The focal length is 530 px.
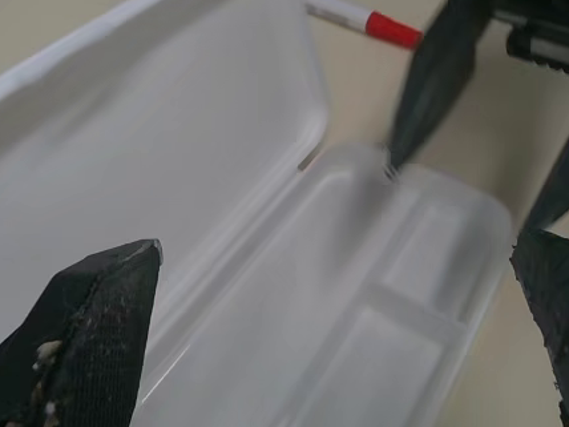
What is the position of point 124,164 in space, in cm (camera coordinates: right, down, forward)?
(-4.8, -1.5, 15.9)

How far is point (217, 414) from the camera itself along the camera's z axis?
0.174 metres

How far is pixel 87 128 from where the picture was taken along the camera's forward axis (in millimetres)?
144

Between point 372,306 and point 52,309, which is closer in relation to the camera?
point 52,309

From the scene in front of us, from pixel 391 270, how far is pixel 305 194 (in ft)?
0.171

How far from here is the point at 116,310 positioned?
80 mm

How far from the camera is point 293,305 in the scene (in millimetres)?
200

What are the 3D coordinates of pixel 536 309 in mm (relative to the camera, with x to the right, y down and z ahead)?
(46, 17, 94)

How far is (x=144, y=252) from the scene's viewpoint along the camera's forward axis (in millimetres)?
95

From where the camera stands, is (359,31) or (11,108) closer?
(11,108)

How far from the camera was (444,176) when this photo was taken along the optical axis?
0.789 feet

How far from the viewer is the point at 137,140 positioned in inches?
6.32

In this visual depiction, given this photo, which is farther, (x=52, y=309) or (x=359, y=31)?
(x=359, y=31)

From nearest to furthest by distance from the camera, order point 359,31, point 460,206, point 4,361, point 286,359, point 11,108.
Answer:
1. point 4,361
2. point 11,108
3. point 286,359
4. point 460,206
5. point 359,31

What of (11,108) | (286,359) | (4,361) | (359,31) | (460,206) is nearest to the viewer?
(4,361)

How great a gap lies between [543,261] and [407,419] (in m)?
0.101

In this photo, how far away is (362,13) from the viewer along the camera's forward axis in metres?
0.317

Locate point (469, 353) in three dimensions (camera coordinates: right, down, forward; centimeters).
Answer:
(6.7, 5.0, 18.6)

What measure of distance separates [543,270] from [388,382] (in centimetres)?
10.2

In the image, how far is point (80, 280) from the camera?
7.7 centimetres

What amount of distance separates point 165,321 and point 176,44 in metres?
0.098

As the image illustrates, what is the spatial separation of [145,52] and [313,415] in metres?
0.126

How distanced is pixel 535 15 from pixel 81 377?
0.161 m
